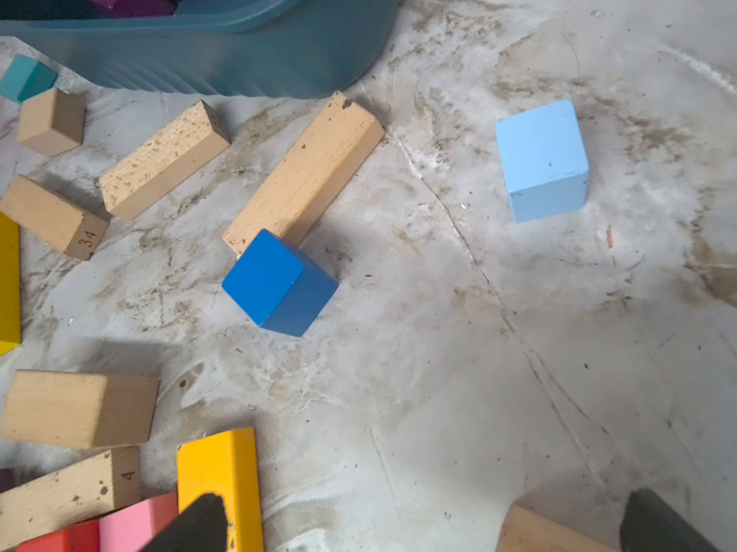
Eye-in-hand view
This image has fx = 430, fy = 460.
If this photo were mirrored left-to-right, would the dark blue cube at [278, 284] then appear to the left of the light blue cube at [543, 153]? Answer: no
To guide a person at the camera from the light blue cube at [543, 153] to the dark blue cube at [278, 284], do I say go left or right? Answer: left
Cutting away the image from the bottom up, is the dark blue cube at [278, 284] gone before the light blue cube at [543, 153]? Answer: yes
